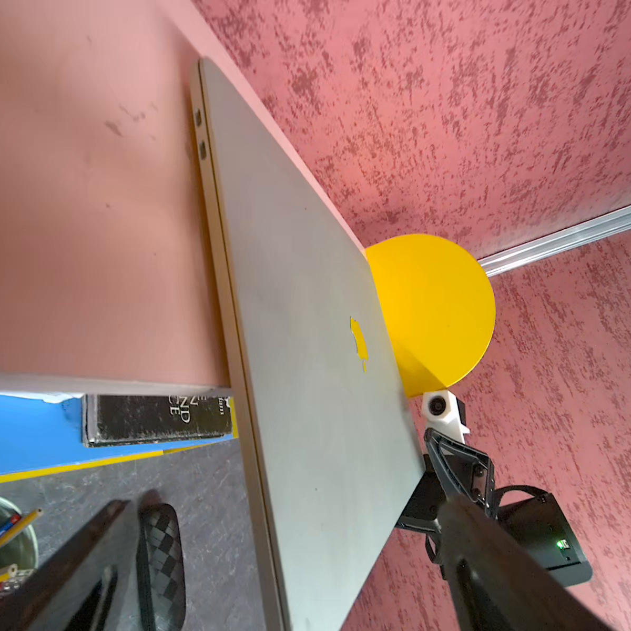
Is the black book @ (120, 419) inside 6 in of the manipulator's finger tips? Nope
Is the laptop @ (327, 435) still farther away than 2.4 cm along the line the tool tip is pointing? Yep
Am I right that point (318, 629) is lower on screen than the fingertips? Yep
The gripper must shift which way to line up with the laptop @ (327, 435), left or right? Right
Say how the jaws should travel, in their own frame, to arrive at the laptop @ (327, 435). Right by 0.7 in, down by 1.0 in, forward by 2.1 in
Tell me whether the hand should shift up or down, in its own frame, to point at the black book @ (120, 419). Down
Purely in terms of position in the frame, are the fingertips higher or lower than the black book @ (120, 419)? Lower
